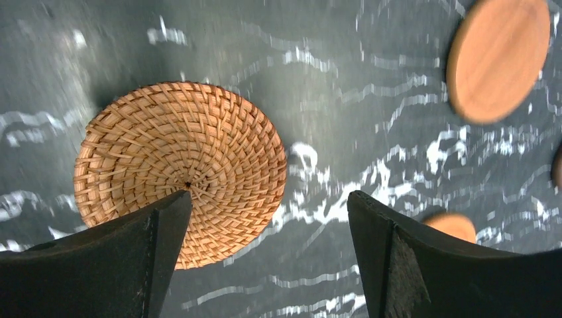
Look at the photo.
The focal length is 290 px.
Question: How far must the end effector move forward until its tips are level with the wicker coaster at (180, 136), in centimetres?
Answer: The wicker coaster at (180, 136): 1.9 centimetres.

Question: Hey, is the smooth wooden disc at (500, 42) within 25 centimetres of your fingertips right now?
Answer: Yes.

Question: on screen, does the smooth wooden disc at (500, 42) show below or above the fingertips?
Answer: In the picture, the smooth wooden disc at (500, 42) is above the fingertips.

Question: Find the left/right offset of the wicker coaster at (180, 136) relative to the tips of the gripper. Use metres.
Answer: Approximately 0.042 metres left.

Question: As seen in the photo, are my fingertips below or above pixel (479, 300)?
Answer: The fingertips appear above pixel (479, 300) in the photo.

